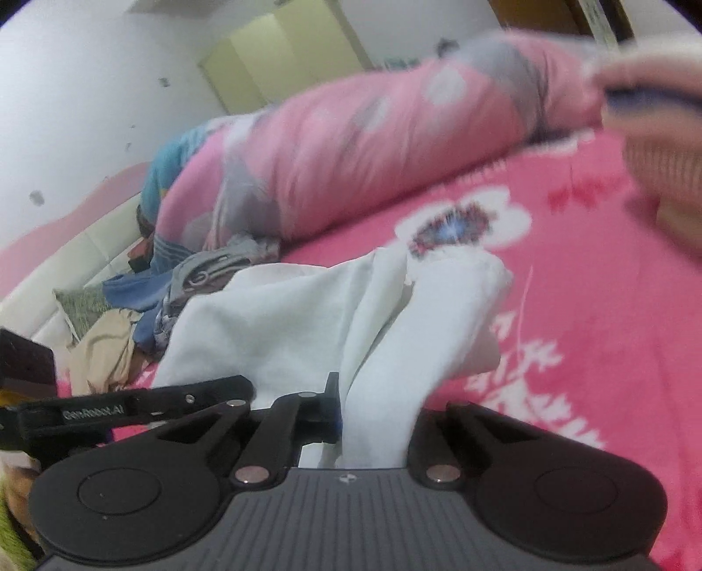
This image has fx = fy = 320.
| point (94, 342) farther than point (459, 423) by (centimetres) | 49.3 |
| camera-to-point (223, 244) distance (centimetres) | 68.8 |
| depth at point (232, 103) (centimetres) | 191.6 |
| point (608, 153) depth (centimetres) | 40.9 |
| point (274, 81) observed depth (centimetres) | 177.5 |
| estimated 3D distance, point (94, 342) to point (459, 423) (centimetres) | 78.2 |
